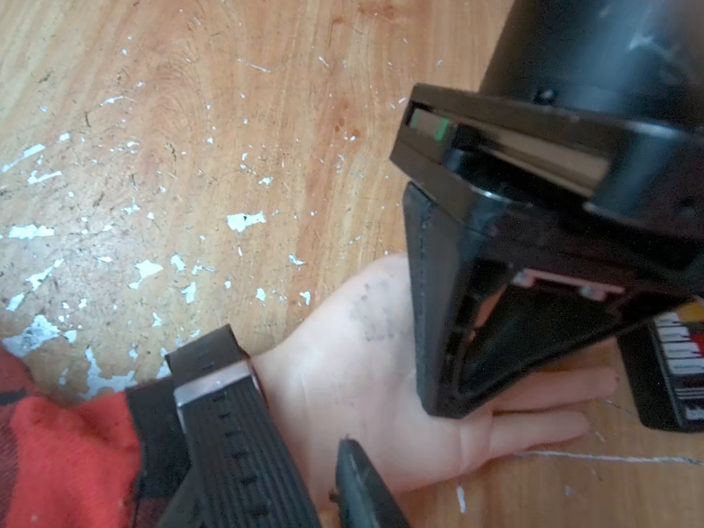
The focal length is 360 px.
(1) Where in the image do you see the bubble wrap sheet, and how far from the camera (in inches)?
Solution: I can't tell, because I don't see any bubble wrap sheet.
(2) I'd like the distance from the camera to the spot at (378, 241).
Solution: 7.9 in
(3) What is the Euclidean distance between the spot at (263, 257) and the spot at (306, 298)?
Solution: 1.2 in
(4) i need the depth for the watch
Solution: 3.2 in
